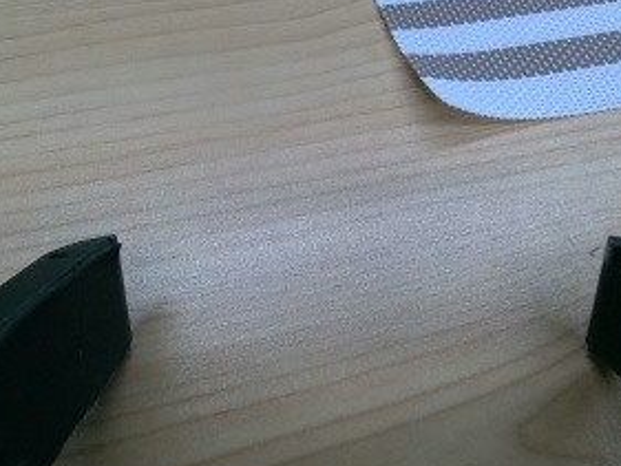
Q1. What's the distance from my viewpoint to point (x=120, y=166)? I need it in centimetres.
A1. Roughly 11.6 centimetres from the viewpoint.

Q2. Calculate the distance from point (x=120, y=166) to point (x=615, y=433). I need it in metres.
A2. Around 0.120 metres.

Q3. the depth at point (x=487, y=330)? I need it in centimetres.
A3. Point (x=487, y=330) sits about 9.9 centimetres away.

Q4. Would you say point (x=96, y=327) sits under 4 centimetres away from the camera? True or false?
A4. False

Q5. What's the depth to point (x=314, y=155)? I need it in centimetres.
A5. 11.7 centimetres from the camera.

